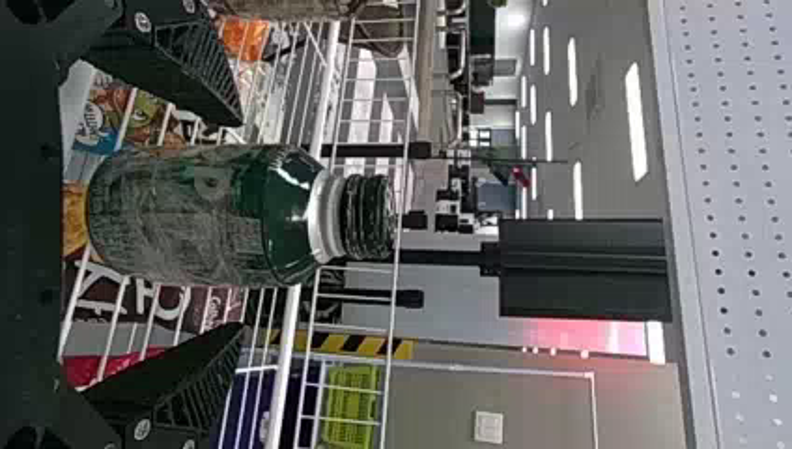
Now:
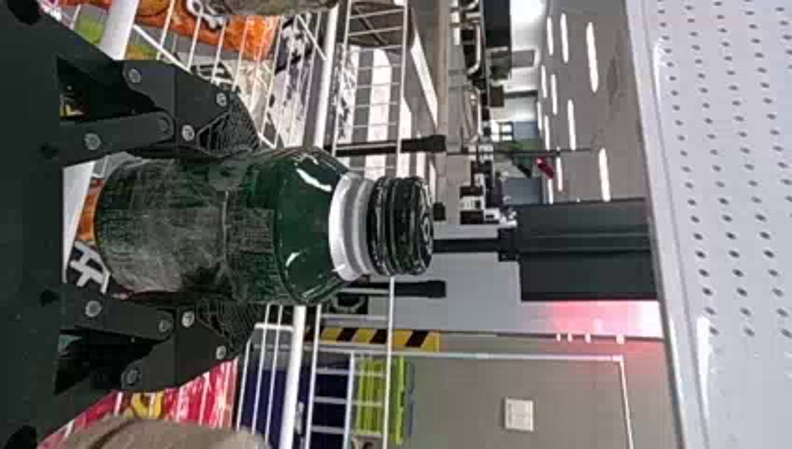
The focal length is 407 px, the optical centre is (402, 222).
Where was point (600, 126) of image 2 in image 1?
[577, 139]
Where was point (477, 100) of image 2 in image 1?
[458, 104]
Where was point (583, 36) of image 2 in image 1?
[565, 50]
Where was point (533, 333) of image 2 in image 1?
[501, 345]
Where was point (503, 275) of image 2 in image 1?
[484, 290]
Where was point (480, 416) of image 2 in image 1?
[450, 427]
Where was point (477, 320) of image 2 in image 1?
[451, 330]
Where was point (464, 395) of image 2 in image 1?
[434, 406]
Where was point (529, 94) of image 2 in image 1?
[509, 102]
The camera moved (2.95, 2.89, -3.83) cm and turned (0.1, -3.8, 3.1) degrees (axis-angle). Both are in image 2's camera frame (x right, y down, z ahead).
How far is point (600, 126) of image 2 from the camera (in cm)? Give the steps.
Same point in image 1: (577, 139)
Lens distortion: small
Without the rotation = (577, 139) rotated by (-0.1, 3.8, -3.1) degrees = (605, 127)
Parallax in x = 605 - 600 = 5 px, too small to triangulate
Estimated depth ≈ 590.5 cm
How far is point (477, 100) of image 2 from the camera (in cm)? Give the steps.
Same point in image 1: (458, 104)
Lens distortion: small
Without the rotation = (458, 104) rotated by (-0.1, 3.8, -3.1) degrees = (479, 100)
Parallax in x = 479 - 477 = 2 px, too small to triangulate
Estimated depth ≈ 823.3 cm
